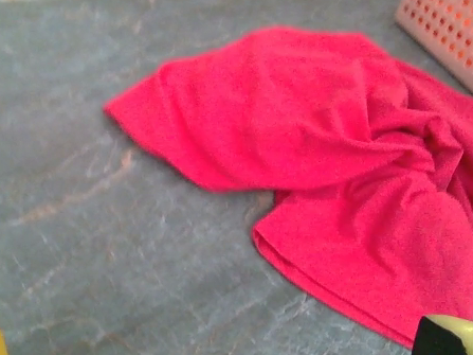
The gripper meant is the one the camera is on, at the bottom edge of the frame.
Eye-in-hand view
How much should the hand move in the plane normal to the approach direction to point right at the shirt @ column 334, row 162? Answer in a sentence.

To center the shirt @ column 334, row 162 on the tool axis, the gripper moves 9.2 cm right and 4.7 cm down.

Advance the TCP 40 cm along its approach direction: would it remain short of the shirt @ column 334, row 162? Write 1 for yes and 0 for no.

0

